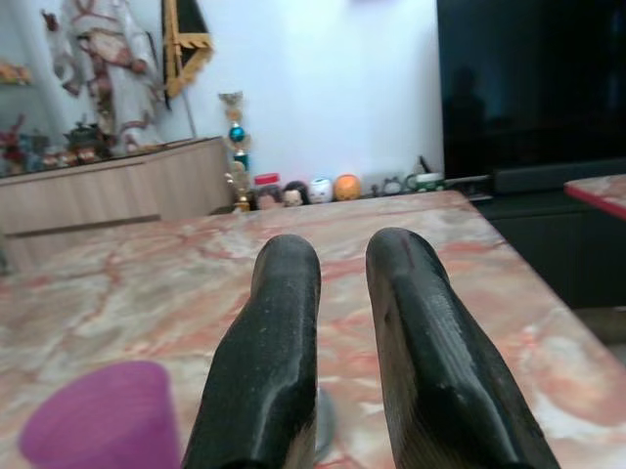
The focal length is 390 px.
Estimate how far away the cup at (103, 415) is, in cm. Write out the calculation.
Actual size ~ 7.5 cm
Endpoints: (32, 415), (173, 415)
Size in pixels = 173 - 32 = 141 px
Depth = focal length * actual size / size in pixels = 390 * 7.5 / 141 = 20.7 cm
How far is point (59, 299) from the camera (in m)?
0.59
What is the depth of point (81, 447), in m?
0.20
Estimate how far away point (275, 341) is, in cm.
6.3
